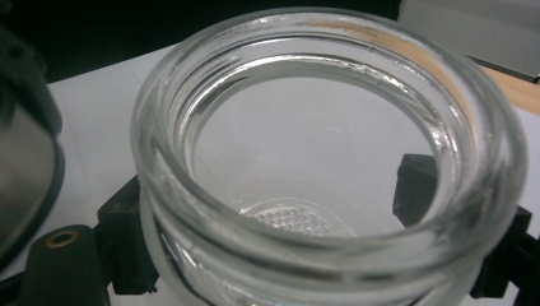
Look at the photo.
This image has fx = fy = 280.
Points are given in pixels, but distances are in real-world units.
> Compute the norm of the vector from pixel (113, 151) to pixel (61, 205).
7.0 cm
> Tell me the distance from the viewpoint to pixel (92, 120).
32.6 cm
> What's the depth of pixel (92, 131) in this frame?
31.1 cm
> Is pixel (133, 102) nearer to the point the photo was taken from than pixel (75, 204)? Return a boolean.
false
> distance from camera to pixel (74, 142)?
30.1 cm
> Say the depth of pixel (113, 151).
28.7 cm
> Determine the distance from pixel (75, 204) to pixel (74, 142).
9.3 cm
